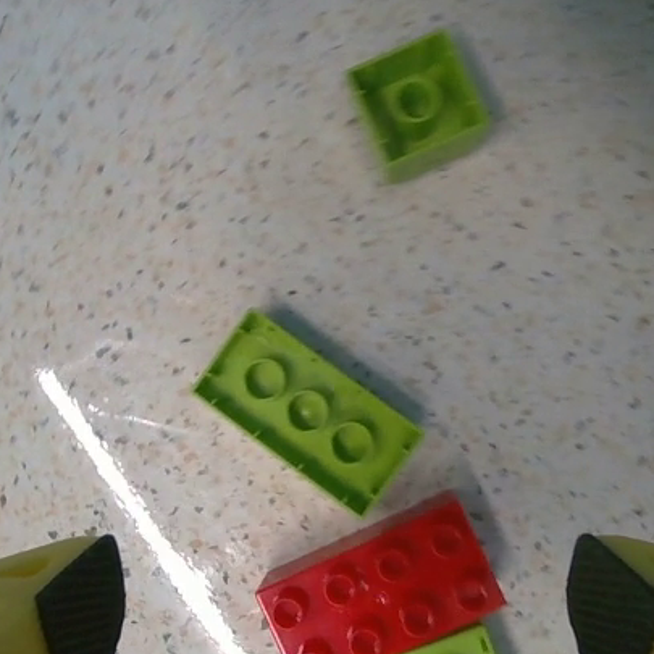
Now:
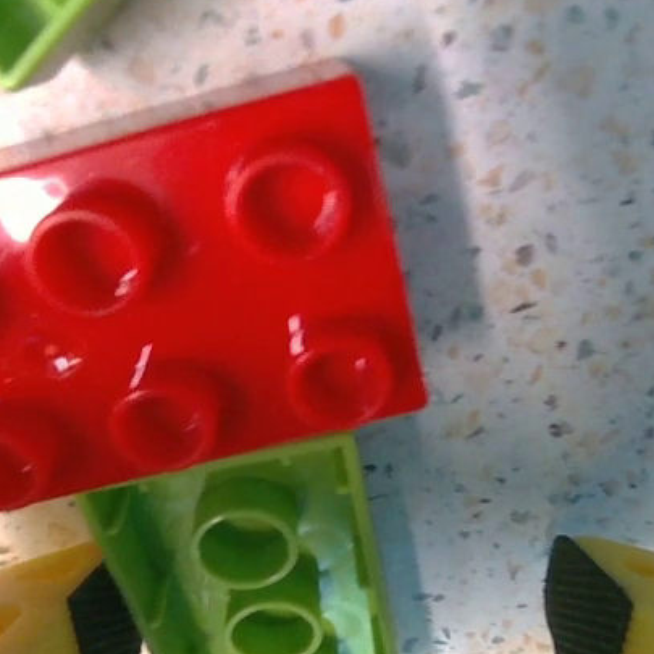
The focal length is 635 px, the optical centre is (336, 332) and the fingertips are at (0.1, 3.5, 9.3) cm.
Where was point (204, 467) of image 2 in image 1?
[434, 642]
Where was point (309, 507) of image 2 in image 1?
out of view
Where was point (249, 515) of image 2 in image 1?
out of view
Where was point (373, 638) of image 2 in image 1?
out of view
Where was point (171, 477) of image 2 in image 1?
[423, 648]
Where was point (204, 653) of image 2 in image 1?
out of view
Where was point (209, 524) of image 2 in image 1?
out of view
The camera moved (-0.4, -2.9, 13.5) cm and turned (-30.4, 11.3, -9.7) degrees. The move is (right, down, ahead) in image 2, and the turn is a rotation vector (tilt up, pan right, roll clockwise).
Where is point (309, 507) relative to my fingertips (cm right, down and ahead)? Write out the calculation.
Match in image 1: out of view, so can't triangulate
Depth: about 8.2 cm
Right of the camera = (x - centre x) * depth / focal length = (309 - 336) * 8.2 / 635 = -0.3 cm
Down from the camera = (y - centre y) * depth / focal length = (507 - 332) * 8.2 / 635 = 2.3 cm
From the fingertips = (right, down, depth) - fingertips = (-0.3, 2.3, 8.2) - (0.1, 3.5, 9.3) = (-0.4, -1.2, -1.1) cm
Between the fingers? maybe
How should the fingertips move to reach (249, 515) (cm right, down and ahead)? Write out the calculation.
Match in image 1: out of view, so can't triangulate
Depth: about 7.5 cm
Right of the camera = (x - centre x) * depth / focal length = (249 - 336) * 7.5 / 635 = -1.0 cm
Down from the camera = (y - centre y) * depth / focal length = (515 - 332) * 7.5 / 635 = 2.2 cm
From the fingertips = (right, down, depth) - fingertips = (-1.0, 2.2, 7.5) - (0.1, 3.5, 9.3) = (-1.1, -1.3, -1.8) cm
Between the fingers? no
